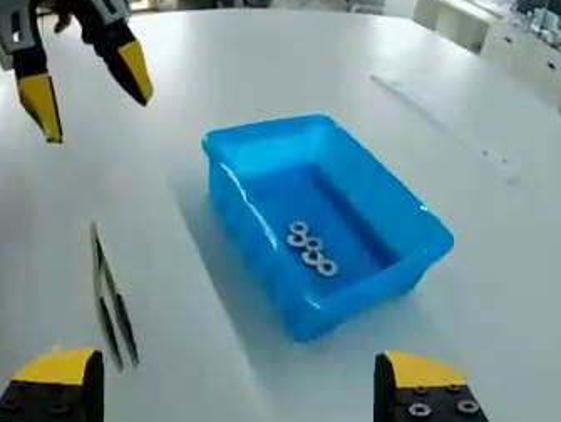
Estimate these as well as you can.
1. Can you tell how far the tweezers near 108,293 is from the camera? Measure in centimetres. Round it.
The depth is 21 centimetres.
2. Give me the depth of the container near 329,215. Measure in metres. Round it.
0.29 metres from the camera.
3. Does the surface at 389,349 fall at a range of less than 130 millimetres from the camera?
No
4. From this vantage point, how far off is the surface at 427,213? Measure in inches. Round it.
I'd estimate 9 inches.
